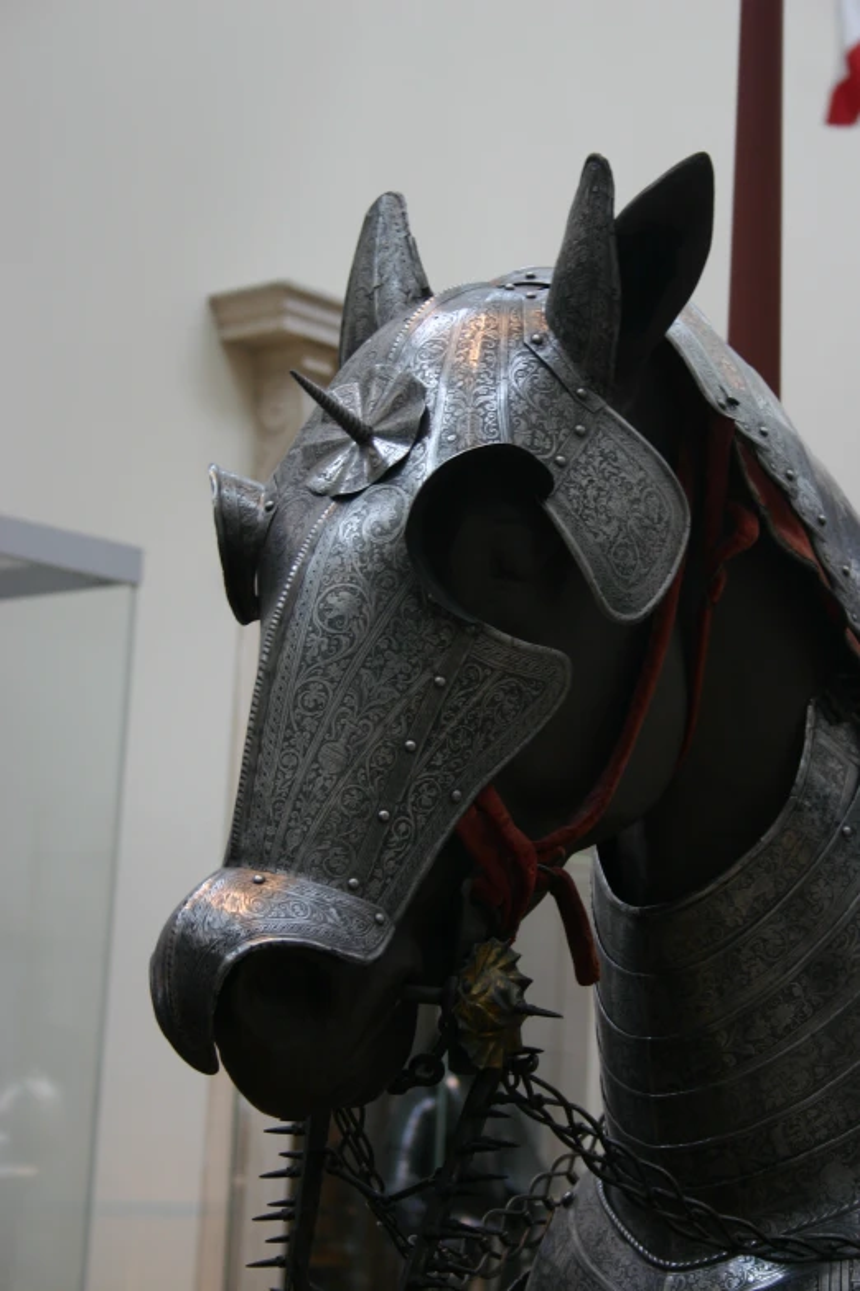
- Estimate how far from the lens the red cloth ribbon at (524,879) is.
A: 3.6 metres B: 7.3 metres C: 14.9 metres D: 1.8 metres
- D
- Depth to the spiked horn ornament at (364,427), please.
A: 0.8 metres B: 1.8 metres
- B
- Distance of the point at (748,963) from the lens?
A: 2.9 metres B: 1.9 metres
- B
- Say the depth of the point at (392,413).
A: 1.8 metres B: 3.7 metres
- A
